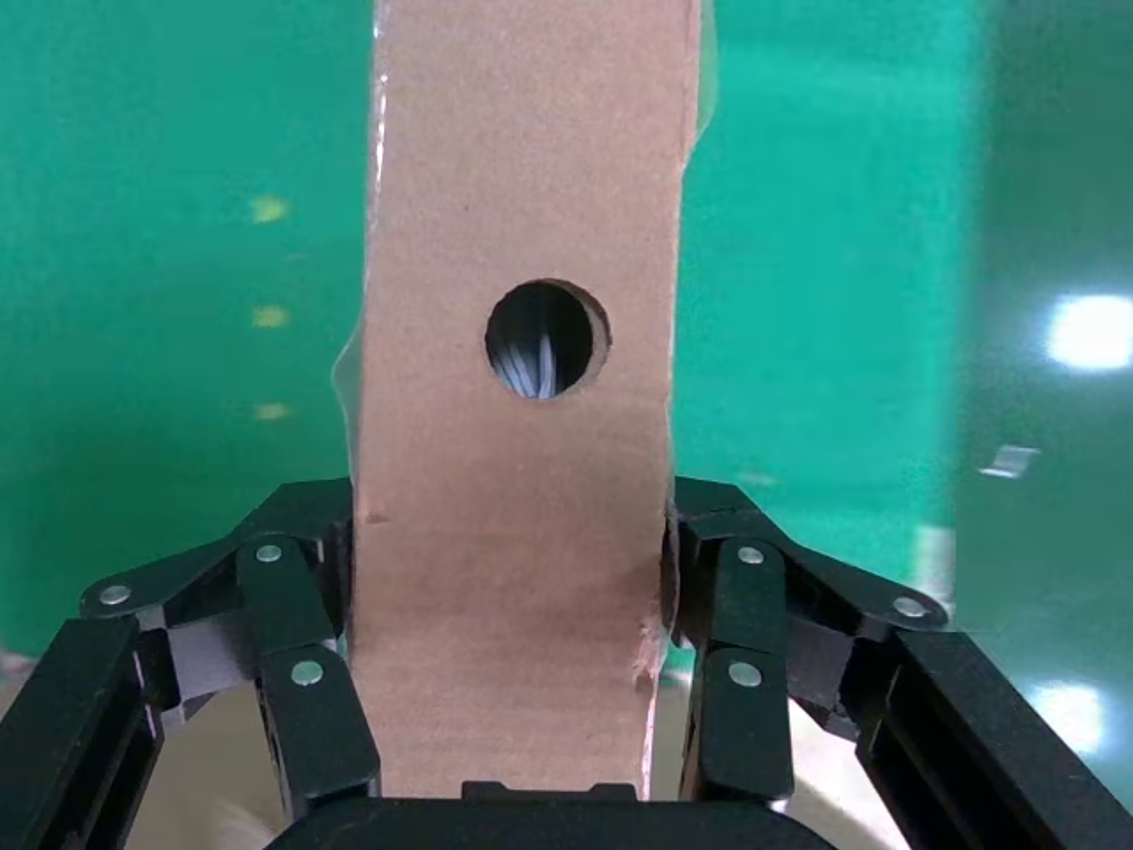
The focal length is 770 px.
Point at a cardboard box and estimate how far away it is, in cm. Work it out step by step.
Location: (530, 620)
Opposite edges: (361, 388), (667, 403)
Apparent span = sqrt((667 - 361)^2 + (403 - 388)^2) = 306 px
Real span ≈ 4.9 cm
Distance from the camera = focal length * real span / apparent span = 770 * 4.9 / 306 = 12.3 cm
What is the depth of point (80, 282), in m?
0.444
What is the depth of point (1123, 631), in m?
0.513
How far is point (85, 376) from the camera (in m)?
0.445
